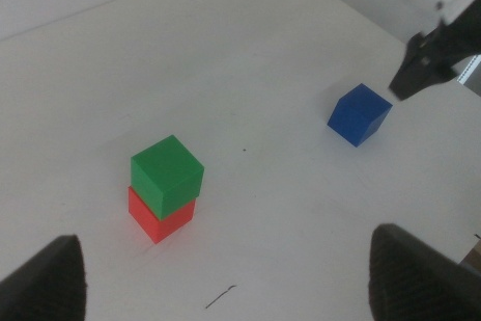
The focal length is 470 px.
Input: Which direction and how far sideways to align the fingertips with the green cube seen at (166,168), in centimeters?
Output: 5.0 centimeters to the left or so.
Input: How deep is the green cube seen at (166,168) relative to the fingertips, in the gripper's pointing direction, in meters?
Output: Approximately 0.301 meters.
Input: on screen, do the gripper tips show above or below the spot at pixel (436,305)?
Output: The gripper tips appear above the spot at pixel (436,305) in the photo.
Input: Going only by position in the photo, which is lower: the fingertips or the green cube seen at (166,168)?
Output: In the photo, the fingertips appear lower than the green cube seen at (166,168).
